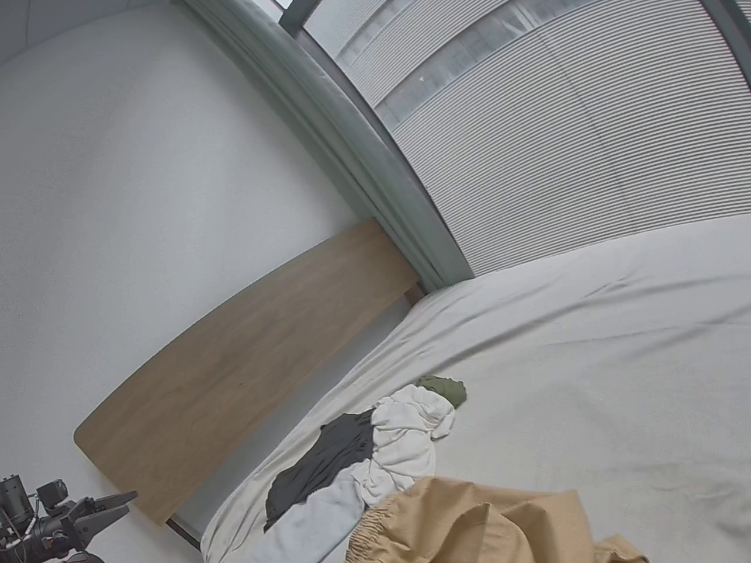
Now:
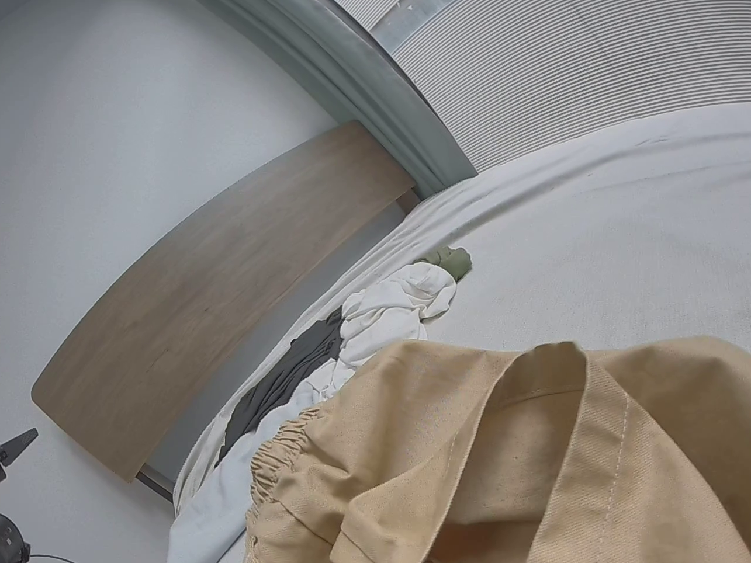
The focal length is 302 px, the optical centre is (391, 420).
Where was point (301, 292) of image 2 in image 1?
[320, 373]
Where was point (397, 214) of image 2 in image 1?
[403, 306]
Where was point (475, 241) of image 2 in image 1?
[469, 372]
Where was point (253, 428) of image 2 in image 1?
[302, 501]
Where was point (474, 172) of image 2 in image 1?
[471, 274]
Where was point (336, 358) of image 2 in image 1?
[370, 458]
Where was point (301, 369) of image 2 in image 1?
[340, 460]
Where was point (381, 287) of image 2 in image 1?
[402, 408]
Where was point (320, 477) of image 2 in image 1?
[395, 548]
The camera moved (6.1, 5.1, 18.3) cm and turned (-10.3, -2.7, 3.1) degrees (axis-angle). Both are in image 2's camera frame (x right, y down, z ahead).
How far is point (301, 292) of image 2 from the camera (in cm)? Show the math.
Match in image 1: (320, 373)
Lens distortion: too large to triangulate
Depth by eye: about 94.2 cm
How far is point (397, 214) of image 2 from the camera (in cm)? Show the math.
Match in image 1: (403, 306)
Lens distortion: too large to triangulate
Depth by eye: about 116.3 cm
